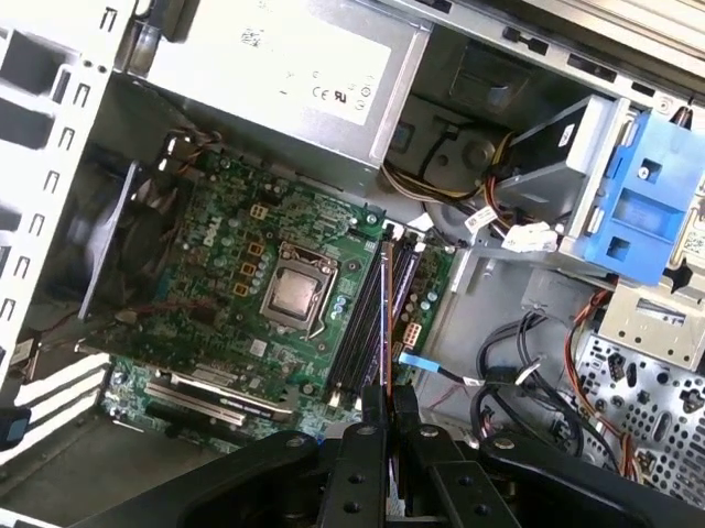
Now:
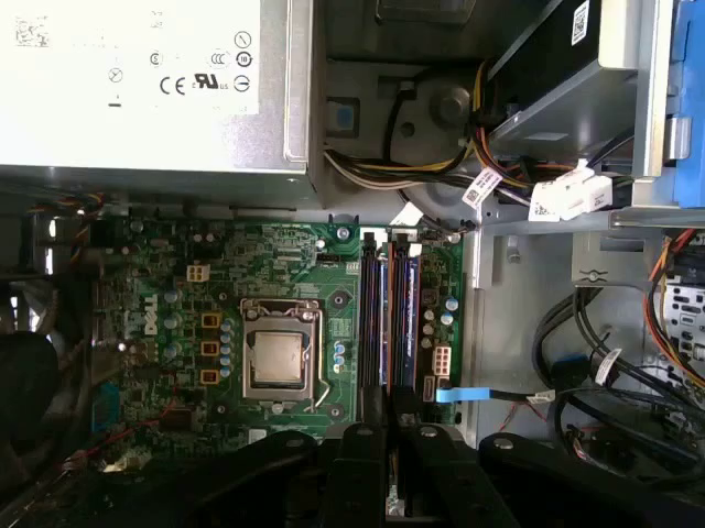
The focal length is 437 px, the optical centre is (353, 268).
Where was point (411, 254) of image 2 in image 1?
[415, 250]
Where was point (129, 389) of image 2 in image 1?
[177, 280]
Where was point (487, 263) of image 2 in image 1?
[467, 276]
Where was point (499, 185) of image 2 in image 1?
[493, 221]
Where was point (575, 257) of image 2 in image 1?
[528, 288]
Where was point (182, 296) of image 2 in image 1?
[240, 225]
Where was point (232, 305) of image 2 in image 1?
[274, 243]
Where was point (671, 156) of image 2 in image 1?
[588, 230]
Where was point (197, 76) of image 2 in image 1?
[336, 92]
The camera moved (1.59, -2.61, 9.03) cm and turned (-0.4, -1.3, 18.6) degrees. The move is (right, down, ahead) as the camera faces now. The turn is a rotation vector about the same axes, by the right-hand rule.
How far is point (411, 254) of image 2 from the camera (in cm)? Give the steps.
In image 1: (415, 250)
Lens distortion: small
With the camera's turn undone = (415, 250) rotated by (0.4, 1.3, -18.6) degrees = (415, 226)
Disparity in y = 226 - 254 = -28 px
Pixels from centre = 226 - 268 = -42 px
Depth = (focal length · move down - pixels from centre · move ahead) / disparity = (437 · (-2.61) - (-42) · 9.03) / (-28) = (-1140.57 - (-379.26)) / (-28) = -761.31 / (-28) = 27.2 cm
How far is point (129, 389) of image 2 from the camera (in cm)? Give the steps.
In image 1: (177, 280)
Lens distortion: small
With the camera's turn undone = (177, 280) rotated by (0.4, 1.3, -18.6) degrees = (201, 330)
Disparity in x = 201 - 129 = 72 px
Pixels from centre = 201 - 353 = -152 px
Depth = (focal length · move right - pixels from centre · move ahead) / disparity = (437 · 1.59 - (-152) · 9.03) / 72 = (694.83 - (-1372.56)) / 72 = 2067.39 / 72 = 28.7 cm
